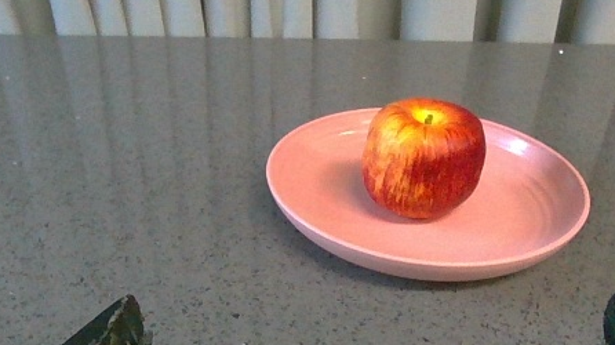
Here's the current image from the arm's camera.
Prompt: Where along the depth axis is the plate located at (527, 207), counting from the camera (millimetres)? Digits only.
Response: 343

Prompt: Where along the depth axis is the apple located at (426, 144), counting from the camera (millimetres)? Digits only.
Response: 295

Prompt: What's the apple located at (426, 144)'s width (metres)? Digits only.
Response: 0.066

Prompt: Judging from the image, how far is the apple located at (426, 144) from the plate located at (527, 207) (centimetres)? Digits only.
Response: 9.5

